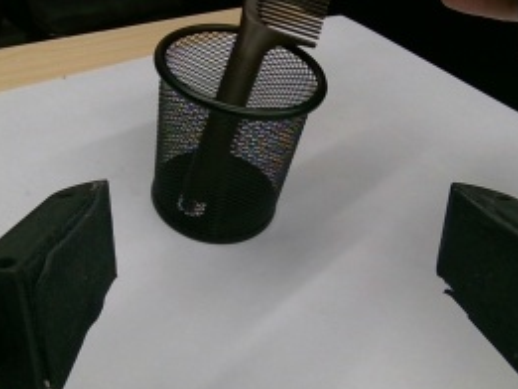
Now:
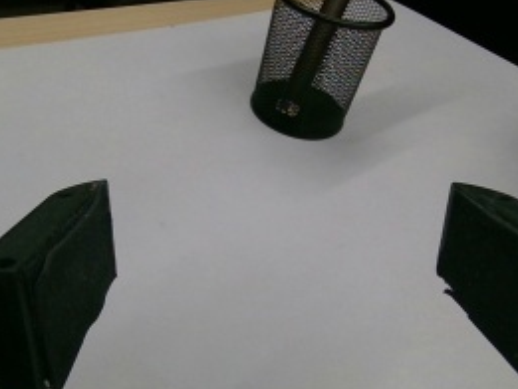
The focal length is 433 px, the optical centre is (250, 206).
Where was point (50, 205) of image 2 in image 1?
on the gripper
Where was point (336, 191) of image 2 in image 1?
[258, 329]
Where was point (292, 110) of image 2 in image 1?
[198, 209]
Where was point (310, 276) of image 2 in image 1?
out of view
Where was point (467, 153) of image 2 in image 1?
[434, 236]
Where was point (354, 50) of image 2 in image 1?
[271, 141]
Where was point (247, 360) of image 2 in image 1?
out of view
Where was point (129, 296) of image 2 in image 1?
out of view
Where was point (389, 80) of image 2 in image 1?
[339, 132]
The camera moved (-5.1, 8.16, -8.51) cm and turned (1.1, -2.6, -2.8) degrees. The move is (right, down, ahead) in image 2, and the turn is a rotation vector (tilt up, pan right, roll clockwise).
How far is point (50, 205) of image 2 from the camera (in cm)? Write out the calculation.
Same point in image 1: it moves with the camera, so can't triangulate
Estimated depth ≈ 8.6 cm
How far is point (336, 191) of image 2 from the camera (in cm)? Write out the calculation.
Same point in image 1: (258, 329)
Lens distortion: small
Without the rotation = (258, 329) rotated by (-1.1, 2.6, 2.8) degrees = (272, 339)
Shift in y = 339 - 191 = 148 px
Pixels from centre = 339 - 206 = 133 px
Depth = (focal length × move down - pixels from centre × move ahead) / shift = (433 × 8.16 - 133 × (-8.51)) / 148 = (3533.28 - (-1131.83)) / 148 = 4665.11 / 148 = 31.5 cm
